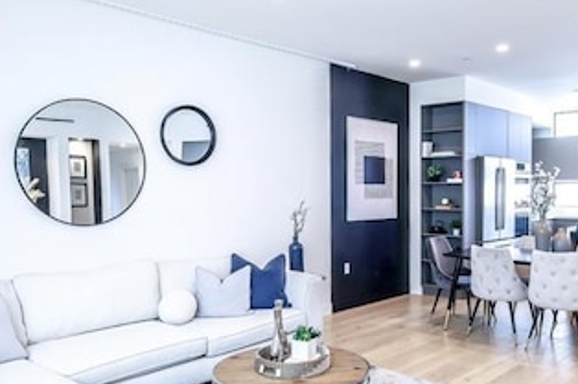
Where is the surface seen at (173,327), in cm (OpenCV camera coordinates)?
(-77, 93, 381)

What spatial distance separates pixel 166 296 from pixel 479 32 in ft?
11.2

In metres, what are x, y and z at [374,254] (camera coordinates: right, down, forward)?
(1.06, 0.77, 6.74)

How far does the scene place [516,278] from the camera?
484 centimetres

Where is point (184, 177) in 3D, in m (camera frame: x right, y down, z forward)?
(-0.86, -0.11, 4.78)

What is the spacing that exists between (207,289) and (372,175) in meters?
3.20

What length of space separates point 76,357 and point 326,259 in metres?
3.37

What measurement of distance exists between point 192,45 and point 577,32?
331cm

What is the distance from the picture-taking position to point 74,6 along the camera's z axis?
414 centimetres

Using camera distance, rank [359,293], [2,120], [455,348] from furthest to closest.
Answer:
[359,293] → [455,348] → [2,120]

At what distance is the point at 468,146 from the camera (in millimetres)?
6863

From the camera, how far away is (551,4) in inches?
163

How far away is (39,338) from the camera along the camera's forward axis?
11.5ft

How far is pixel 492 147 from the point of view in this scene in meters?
7.30

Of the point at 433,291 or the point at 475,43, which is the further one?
the point at 433,291

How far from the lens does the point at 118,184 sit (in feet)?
14.2

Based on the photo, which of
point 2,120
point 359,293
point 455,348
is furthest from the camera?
point 359,293

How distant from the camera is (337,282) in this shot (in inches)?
245

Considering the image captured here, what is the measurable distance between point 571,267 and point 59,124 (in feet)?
13.1

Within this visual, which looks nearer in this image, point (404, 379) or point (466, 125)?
point (404, 379)

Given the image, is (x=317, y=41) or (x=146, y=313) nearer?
(x=146, y=313)

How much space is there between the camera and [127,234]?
4.38m

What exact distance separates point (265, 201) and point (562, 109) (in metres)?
6.32
